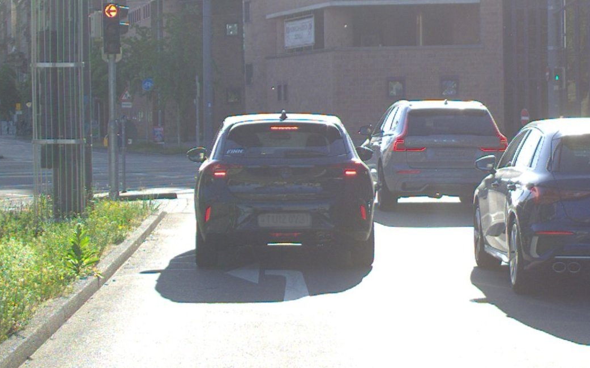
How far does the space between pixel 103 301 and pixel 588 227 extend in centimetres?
376

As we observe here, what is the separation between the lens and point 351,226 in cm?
1788

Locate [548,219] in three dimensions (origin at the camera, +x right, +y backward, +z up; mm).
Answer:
(1968, -14989, -275)

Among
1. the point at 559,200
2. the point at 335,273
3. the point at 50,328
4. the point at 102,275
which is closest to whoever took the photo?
the point at 50,328

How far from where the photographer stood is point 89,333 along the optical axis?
1298 cm

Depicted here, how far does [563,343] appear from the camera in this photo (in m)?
12.4

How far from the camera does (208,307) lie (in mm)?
14673

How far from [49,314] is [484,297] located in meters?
4.14

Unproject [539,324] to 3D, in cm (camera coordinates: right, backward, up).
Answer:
(170, -1351, -98)

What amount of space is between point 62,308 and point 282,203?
185 inches

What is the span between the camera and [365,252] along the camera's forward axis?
18386 mm

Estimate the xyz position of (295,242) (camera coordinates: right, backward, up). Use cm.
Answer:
(1, -1846, -55)

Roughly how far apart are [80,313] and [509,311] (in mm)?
3169

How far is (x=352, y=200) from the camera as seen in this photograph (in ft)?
59.2

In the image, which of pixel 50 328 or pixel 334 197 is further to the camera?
pixel 334 197

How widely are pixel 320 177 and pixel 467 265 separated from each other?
188 centimetres

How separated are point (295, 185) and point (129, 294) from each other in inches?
106

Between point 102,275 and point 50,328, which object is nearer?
point 50,328

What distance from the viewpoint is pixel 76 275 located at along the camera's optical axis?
1551cm

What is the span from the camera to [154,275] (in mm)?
17466

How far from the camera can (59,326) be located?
1255 cm

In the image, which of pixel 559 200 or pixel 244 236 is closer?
pixel 559 200

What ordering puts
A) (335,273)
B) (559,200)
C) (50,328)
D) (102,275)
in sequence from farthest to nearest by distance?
(335,273) → (102,275) → (559,200) → (50,328)
